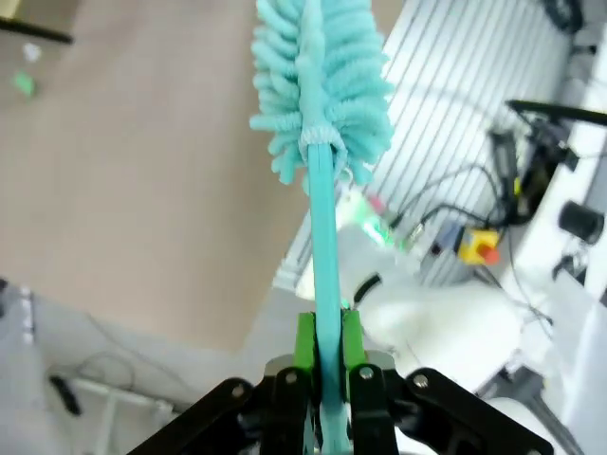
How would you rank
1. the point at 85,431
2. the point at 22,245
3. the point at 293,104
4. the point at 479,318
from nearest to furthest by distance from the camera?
the point at 293,104 → the point at 479,318 → the point at 22,245 → the point at 85,431

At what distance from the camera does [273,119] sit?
131 mm

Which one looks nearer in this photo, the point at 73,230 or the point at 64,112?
the point at 64,112

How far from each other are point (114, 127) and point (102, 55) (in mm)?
100

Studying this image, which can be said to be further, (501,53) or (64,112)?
(501,53)

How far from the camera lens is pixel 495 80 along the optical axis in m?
0.62

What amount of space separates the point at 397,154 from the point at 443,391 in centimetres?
59.1

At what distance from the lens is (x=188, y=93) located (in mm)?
392

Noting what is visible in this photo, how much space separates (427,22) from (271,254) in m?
0.52

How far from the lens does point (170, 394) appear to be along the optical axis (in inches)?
66.18

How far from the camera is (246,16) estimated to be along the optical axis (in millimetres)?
369

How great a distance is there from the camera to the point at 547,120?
2.064 ft

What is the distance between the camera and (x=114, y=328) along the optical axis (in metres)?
1.47

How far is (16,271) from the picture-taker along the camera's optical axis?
418 mm

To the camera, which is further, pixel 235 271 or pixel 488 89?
pixel 488 89

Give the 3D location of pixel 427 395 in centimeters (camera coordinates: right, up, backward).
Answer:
(3.5, -4.8, -9.0)

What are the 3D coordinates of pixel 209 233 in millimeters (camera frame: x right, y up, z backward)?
(-139, 0, -471)

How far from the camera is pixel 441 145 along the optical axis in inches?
25.31

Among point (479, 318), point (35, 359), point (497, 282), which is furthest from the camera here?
point (35, 359)

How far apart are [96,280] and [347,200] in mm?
458

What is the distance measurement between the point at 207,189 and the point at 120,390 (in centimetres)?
176.4

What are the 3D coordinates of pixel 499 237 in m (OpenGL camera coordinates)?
(0.457, -0.010, -0.738)

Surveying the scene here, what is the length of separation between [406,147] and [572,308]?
1.581 feet
